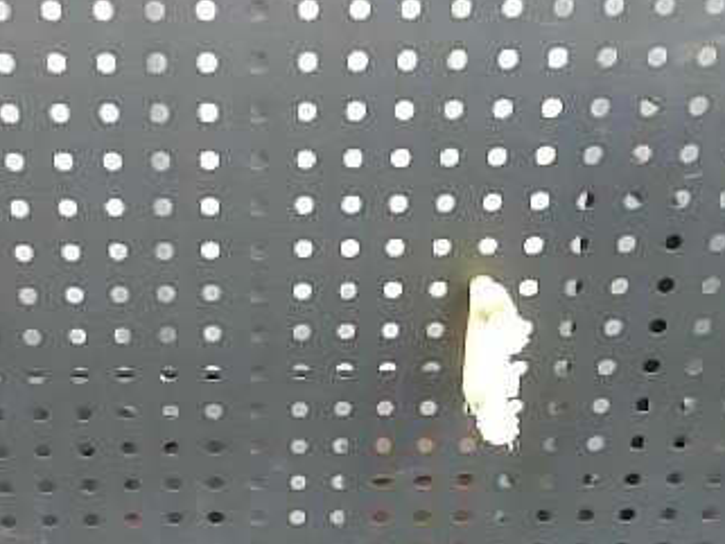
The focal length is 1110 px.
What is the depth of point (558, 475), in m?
0.420
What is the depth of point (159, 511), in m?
0.427
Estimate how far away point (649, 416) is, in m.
0.414
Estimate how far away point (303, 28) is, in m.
0.347
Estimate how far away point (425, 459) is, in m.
0.417
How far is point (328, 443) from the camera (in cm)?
41.4
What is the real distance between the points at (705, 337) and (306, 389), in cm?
14.5
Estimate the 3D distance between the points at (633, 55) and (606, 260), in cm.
6.9
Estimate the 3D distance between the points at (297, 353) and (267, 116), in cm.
8.5
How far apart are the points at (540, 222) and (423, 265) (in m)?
0.042
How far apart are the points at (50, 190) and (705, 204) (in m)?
0.221
